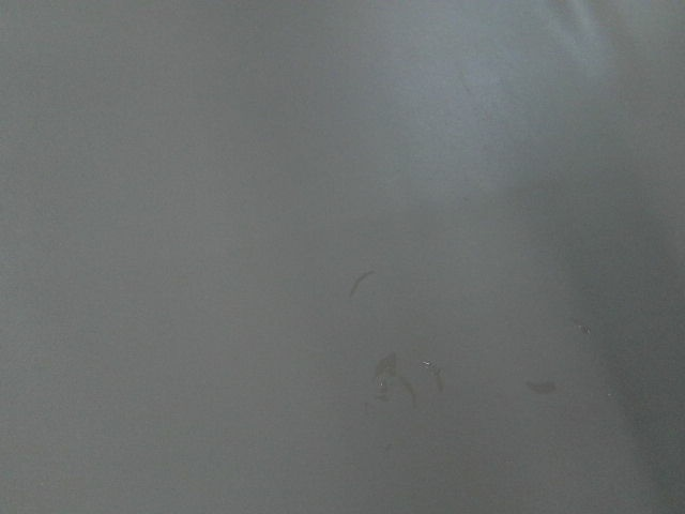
The spot at 275,198 appears at a camera distance of forty-five centimetres.
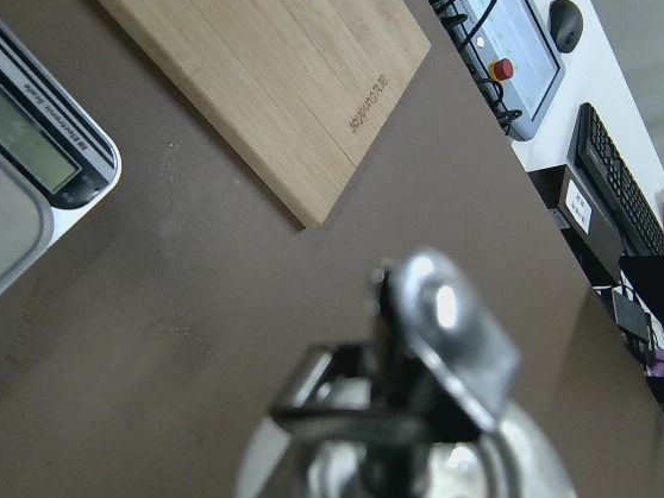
The spot at 82,300 appears at a camera distance of thirty centimetres.
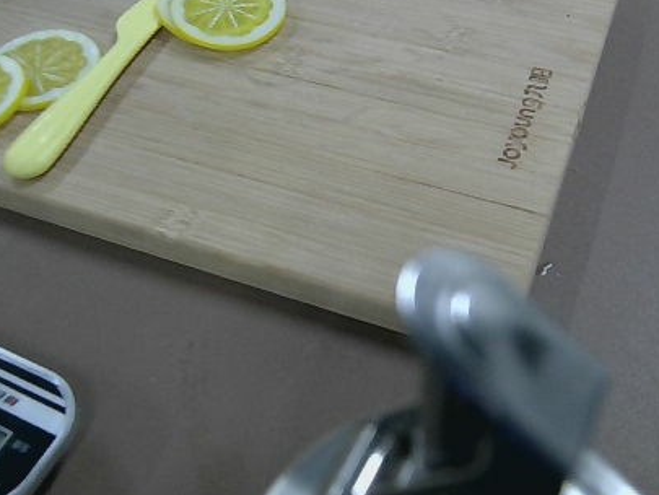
The spot at 34,334 appears at a camera distance of thirty centimetres.
